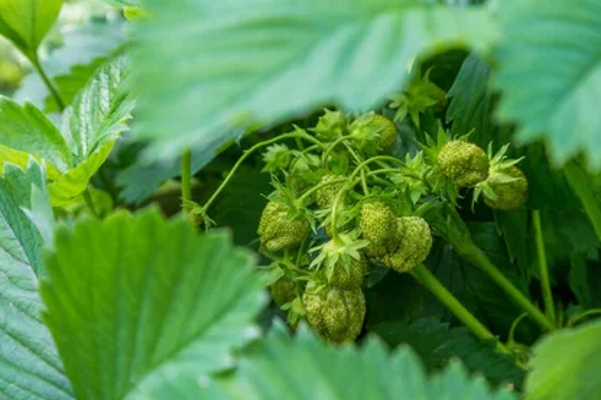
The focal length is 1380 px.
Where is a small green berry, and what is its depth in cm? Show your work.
Location: (334, 312)
Edges: (305, 292), (361, 329)
Size in the image = sqrt((361 - 305)^2 + (329 - 292)^2) = 67 px
Physical size ≈ 2.1 cm
Distance from the camera = focal length * physical size / size in the image = 1380 * 2.1 / 67 = 43.3 cm
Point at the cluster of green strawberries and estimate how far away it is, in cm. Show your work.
Location: (364, 210)
Edges: (272, 264), (506, 149)
Size in the image = sqrt((506 - 272)^2 + (264 - 149)^2) = 261 px
Physical size ≈ 8.1 cm
Distance from the camera = focal length * physical size / size in the image = 1380 * 8.1 / 261 = 42.8 cm
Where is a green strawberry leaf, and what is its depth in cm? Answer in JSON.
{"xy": [139, 324], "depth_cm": 34.5}
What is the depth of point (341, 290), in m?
0.421
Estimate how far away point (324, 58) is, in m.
0.299
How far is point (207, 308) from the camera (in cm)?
33.6
